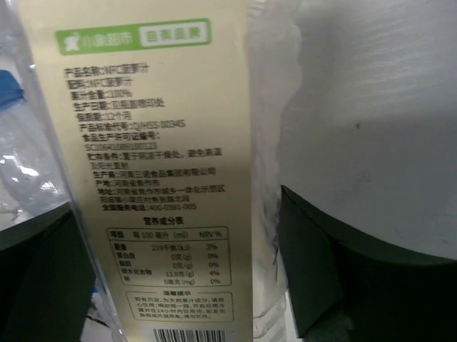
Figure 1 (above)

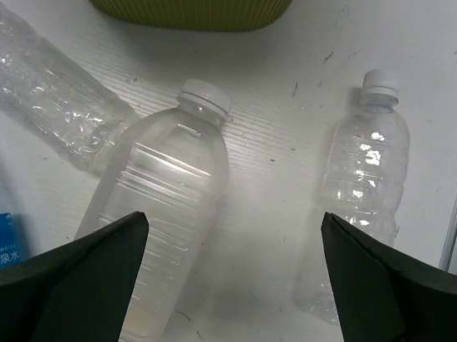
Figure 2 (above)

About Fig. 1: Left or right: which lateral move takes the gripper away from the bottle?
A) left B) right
B)
